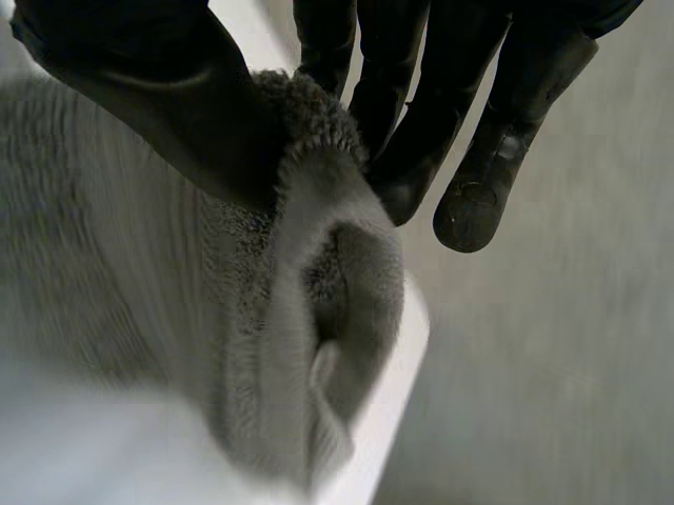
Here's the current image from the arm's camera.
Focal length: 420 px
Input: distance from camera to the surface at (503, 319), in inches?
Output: 25.8 in.
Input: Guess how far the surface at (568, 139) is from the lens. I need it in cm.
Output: 54.1 cm.
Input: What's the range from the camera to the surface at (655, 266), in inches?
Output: 21.1 in.
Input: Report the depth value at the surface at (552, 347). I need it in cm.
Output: 63.2 cm.
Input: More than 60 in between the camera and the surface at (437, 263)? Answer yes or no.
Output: No.
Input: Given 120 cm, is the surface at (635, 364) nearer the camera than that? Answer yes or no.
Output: Yes.
